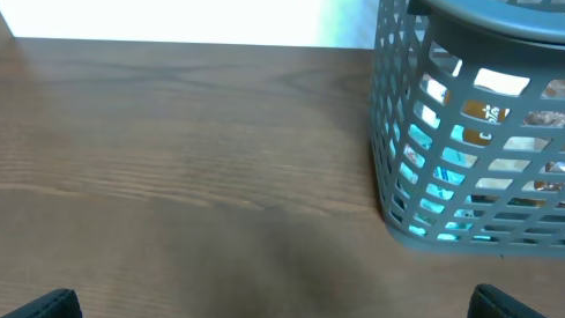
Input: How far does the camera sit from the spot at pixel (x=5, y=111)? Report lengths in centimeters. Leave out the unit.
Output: 54.7
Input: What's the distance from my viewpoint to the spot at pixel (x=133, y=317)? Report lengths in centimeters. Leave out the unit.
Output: 34.7
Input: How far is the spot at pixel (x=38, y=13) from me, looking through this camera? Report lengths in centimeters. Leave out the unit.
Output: 65.8
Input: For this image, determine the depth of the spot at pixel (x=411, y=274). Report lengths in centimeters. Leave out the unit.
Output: 38.7
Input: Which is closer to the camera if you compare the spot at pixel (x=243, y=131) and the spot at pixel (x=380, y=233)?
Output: spot at pixel (x=380, y=233)
